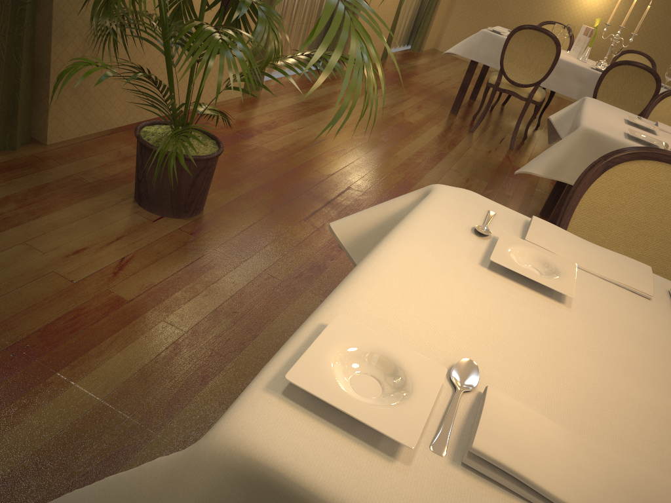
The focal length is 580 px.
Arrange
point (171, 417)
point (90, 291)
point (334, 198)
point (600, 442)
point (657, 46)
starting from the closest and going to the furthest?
point (600, 442) → point (171, 417) → point (90, 291) → point (334, 198) → point (657, 46)

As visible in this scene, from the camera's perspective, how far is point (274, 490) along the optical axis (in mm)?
572

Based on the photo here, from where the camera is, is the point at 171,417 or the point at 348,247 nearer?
the point at 348,247

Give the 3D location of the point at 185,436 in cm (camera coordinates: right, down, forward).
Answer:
(-38, 47, 149)

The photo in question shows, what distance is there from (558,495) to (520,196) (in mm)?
3492

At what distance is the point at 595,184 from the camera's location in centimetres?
159

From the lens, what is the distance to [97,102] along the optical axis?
109 inches

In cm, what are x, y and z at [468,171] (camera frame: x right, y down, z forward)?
(93, -56, 405)

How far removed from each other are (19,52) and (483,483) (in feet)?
7.86

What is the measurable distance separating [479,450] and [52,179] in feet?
7.29

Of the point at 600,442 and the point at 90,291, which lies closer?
the point at 600,442

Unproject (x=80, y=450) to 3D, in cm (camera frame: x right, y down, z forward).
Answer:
(-60, 47, 137)

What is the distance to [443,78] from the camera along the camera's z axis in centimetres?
674

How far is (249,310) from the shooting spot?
201cm

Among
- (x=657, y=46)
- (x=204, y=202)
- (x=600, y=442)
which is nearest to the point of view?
(x=600, y=442)

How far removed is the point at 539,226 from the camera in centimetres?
128

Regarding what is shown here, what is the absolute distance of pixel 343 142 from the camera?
3786 millimetres

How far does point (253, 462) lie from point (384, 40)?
1.46m

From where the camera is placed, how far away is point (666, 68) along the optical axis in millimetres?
7479

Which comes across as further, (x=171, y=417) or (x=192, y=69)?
(x=192, y=69)

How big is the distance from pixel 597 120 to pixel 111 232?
2.25 metres

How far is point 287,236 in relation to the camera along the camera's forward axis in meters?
2.53

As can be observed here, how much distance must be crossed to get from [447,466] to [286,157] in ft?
9.15
